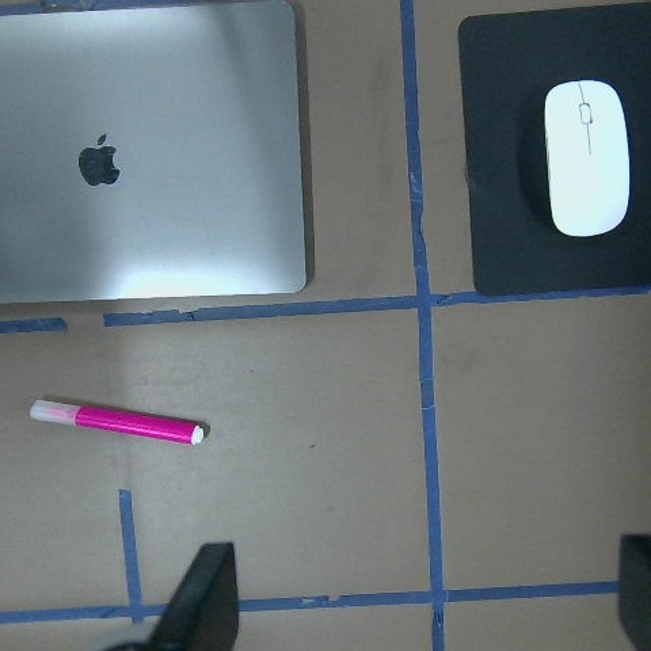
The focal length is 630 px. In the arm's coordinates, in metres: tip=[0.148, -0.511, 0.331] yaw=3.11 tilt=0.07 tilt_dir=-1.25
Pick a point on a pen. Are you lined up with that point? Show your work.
Pen: at (44, 410)
Going straight down, the gripper lands at: (405, 387)
Gap right in the picture ≈ -0.287 m
Gap up in the picture ≈ -0.014 m
Picture right, in the arm's axes = (cos(yaw), sin(yaw)) = (cos(3.11), sin(3.11)) = (-1.000, 0.032)
Picture up, in the arm's axes = (-sin(yaw), cos(yaw)) = (-0.032, -1.000)
Move = gap right × picture right + gap up × picture up = -0.287 × (-1.000, 0.032) + (-0.014) × (-0.032, -1.000) = (0.287, 0.005) m
Goal = tip + move = (0.148, -0.511) + (0.287, 0.005) = (0.435, -0.506) m
Distance to move = √(0.287² + 0.005²) = 0.287 m
Lined up (within 0.02 m)? 0.287 ≥ 0.02, so no
